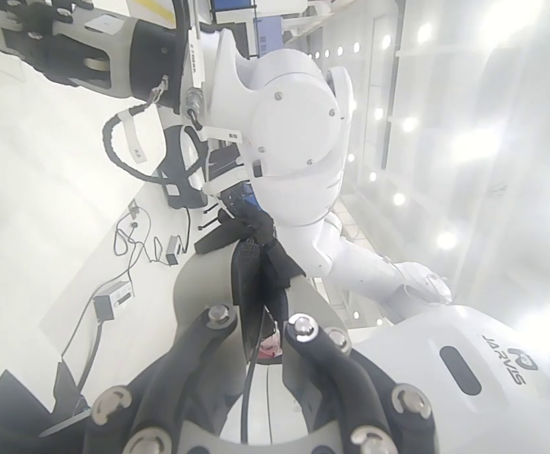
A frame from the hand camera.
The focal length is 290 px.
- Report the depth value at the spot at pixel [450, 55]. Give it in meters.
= 4.525
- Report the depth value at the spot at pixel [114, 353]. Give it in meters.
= 1.494
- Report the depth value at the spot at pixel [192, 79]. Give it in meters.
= 0.222
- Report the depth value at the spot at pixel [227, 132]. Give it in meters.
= 0.247
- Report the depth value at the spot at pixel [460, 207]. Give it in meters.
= 4.569
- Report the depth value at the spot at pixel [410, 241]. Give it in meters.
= 5.525
